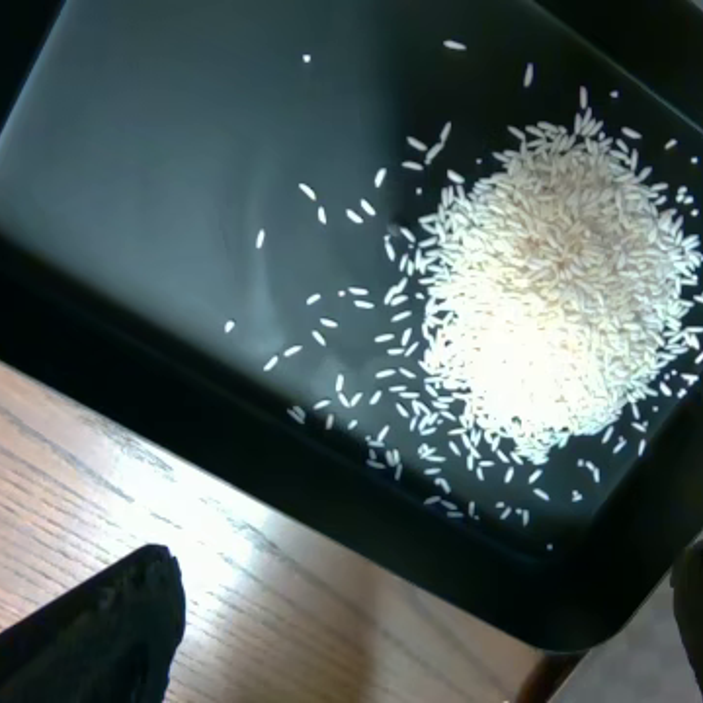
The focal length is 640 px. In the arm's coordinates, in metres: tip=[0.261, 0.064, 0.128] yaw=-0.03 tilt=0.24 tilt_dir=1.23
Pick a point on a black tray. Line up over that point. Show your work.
Black tray: pixel (53, 231)
Spot straight below the gripper: (394, 363)
Error right in the picture ≈ -0.113 m
Error up in the picture ≈ 0.047 m
Picture right, in the arm's axes = (cos(yaw), sin(yaw)) = (cos(-0.03), sin(-0.03)) = (1.000, -0.030)
Picture up, in the arm's axes = (-sin(yaw), cos(yaw)) = (0.030, 1.000)
Move = error right × picture right + error up × picture up = -0.113 × (1.000, -0.030) + 0.047 × (0.030, 1.000) = (-0.112, 0.050) m
New position = tip + move = (0.261, 0.064) + (-0.112, 0.050) = (0.149, 0.114) m
Length of the move = √((-0.112)² + 0.050²) = 0.123 m
Lined up to begin with (within 0.02 m)? 0.123 ≥ 0.02, so no
